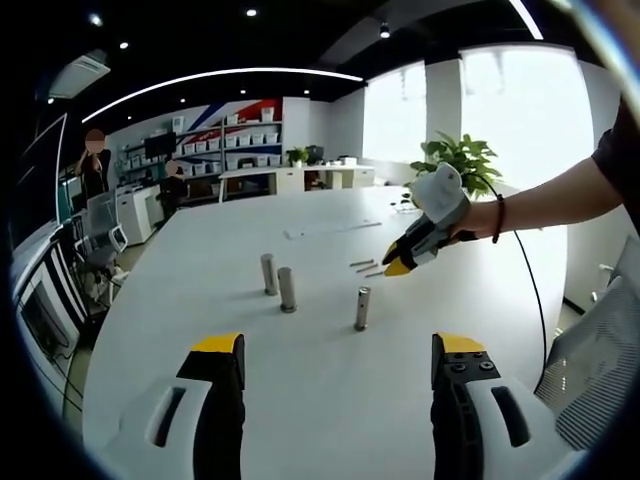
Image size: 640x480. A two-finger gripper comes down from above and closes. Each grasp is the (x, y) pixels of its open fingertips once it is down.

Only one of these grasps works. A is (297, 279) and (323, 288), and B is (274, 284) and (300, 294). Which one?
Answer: B

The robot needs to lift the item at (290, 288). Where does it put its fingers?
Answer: [[272, 291], [302, 288]]

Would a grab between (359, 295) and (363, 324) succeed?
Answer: Yes

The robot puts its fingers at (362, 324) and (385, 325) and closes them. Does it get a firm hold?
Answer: No

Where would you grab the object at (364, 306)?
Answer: [[342, 308], [382, 309]]

